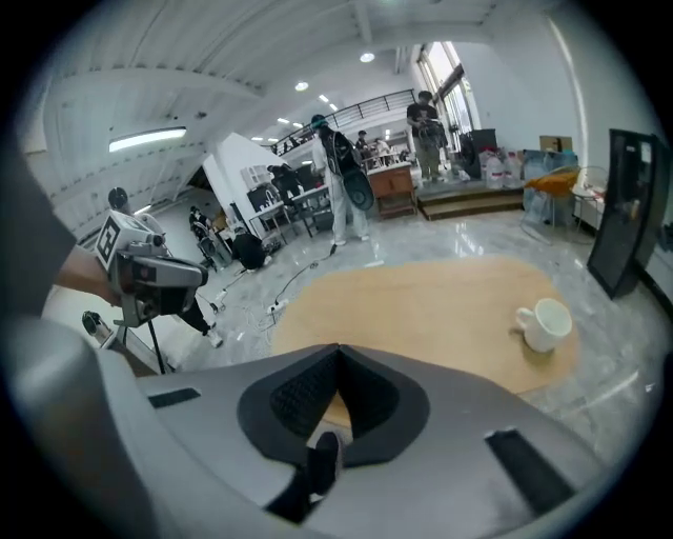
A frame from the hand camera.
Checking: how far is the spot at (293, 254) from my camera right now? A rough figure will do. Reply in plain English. The camera is separated from the spot at (293, 254) by 9 ft.
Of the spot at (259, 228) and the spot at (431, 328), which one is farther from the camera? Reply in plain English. In terms of distance to the camera, between the spot at (431, 328) and the spot at (259, 228) the larger belongs to the spot at (259, 228).
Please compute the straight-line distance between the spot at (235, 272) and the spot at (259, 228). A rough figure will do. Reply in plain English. distance from the spot at (235, 272) to the spot at (259, 228) is roughly 4 ft
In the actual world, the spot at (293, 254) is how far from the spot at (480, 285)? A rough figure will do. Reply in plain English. Taking depth into account, the spot at (293, 254) and the spot at (480, 285) are 8 ft apart.
